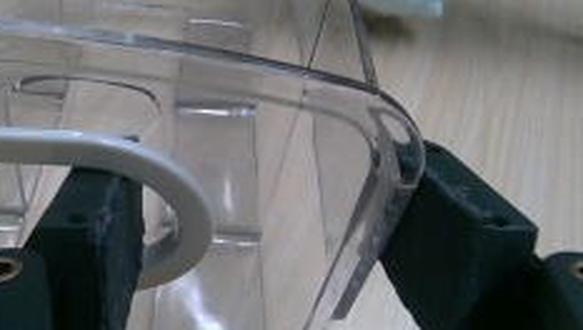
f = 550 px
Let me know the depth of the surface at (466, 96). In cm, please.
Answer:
The surface at (466, 96) is at a depth of 33.2cm.
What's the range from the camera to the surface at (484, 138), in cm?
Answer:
The camera sees the surface at (484, 138) at a depth of 30.7cm.
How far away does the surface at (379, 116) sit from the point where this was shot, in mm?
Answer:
Relative to the camera, the surface at (379, 116) sits at a depth of 82mm.
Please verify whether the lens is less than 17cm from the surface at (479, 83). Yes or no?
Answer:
No.
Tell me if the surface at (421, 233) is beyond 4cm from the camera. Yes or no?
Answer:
Yes.
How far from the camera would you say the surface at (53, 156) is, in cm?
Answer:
The depth of the surface at (53, 156) is 8.1cm.
